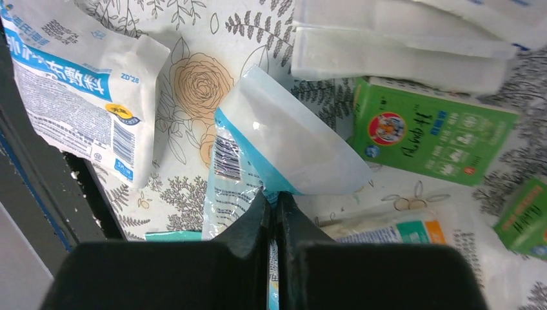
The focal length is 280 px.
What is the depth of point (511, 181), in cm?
13.2
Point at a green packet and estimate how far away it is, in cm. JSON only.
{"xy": [429, 132], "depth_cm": 11.6}
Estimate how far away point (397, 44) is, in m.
0.112
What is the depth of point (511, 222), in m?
0.125
